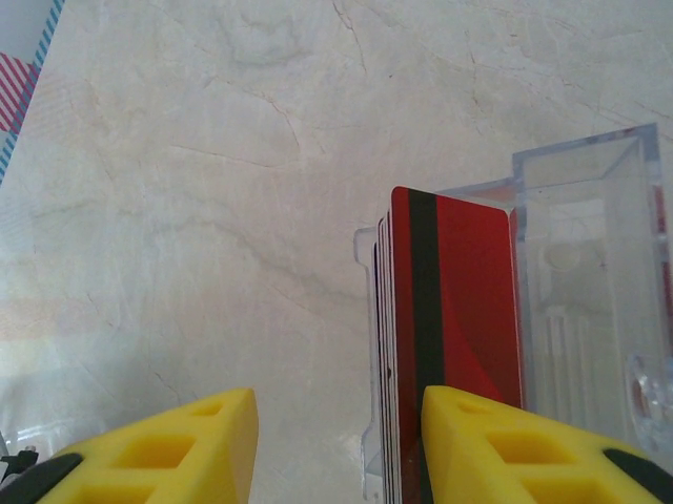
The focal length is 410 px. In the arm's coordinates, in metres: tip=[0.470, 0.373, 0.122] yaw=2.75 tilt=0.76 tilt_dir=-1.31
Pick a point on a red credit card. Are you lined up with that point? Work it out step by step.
Red credit card: at (454, 270)
Going straight down, the gripper lands at: (454, 357)
Offset right in the image ≈ 0.021 m
Offset up in the image ≈ 0.033 m
Image right, in the arm's axes = (cos(yaw), sin(yaw)) = (cos(2.75), sin(2.75)) = (-0.924, 0.382)
Image up, in the arm's axes = (-sin(yaw), cos(yaw)) = (-0.382, -0.924)
Move = offset right × image right + offset up × image up = 0.021 × (-0.924, 0.382) + 0.033 × (-0.382, -0.924) = (-0.032, -0.022) m
Goal = tip + move = (0.470, 0.373) + (-0.032, -0.022) = (0.438, 0.351) m
Length of the move = √((-0.032)² + (-0.022)²) = 0.039 m
Lined up (within 0.02 m)? 0.039 ≥ 0.02, so no
